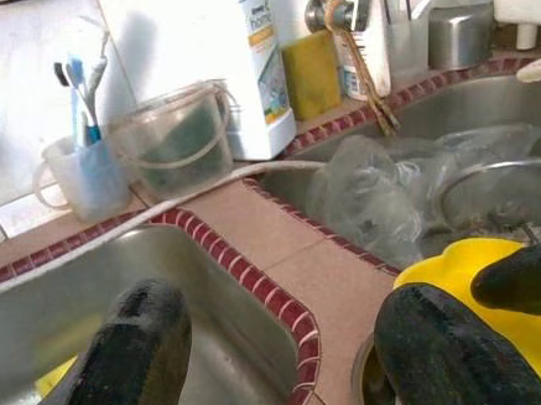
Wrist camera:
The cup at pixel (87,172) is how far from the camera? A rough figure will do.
50 centimetres
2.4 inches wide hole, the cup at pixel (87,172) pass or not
nope
